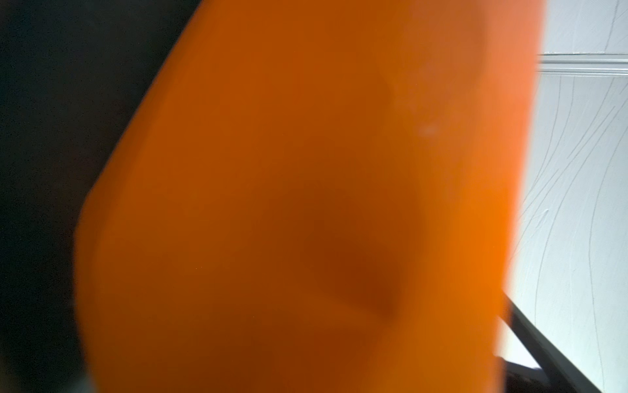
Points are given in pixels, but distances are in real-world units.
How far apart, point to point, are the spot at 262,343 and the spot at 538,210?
It comes to 733 mm.
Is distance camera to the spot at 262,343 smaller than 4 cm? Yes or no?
no
